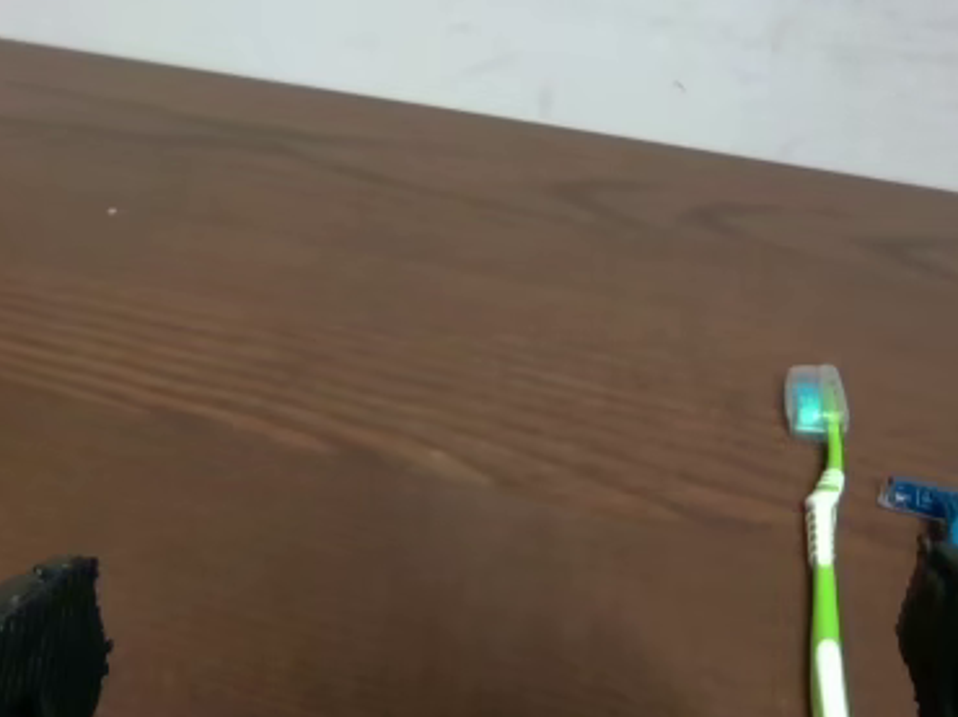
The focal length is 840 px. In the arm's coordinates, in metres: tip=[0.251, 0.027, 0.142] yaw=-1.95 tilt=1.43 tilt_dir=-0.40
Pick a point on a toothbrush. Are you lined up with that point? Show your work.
Toothbrush: at (819, 410)
Spot straight below the gripper: below the picture
Gap right in the picture ≈ 0.159 m
Gap up in the picture ≈ 0.208 m
Picture right, in the arm's axes = (cos(yaw), sin(yaw)) = (cos(-1.95), sin(-1.95)) = (-0.370, -0.929)
Picture up, in the arm's axes = (-sin(yaw), cos(yaw)) = (0.929, -0.370)
Move = gap right * picture right + gap up * picture up = 0.159 * (-0.370, -0.929) + 0.208 * (0.929, -0.370) = (0.134, -0.225) m
Goal = tip + move = (0.251, 0.027) + (0.134, -0.225) = (0.385, -0.198) m
Distance to move = sqrt(0.134^2 + (-0.225)^2) = 0.262 m
Lined up (within 0.02 m)? 0.262 >= 0.02, so no
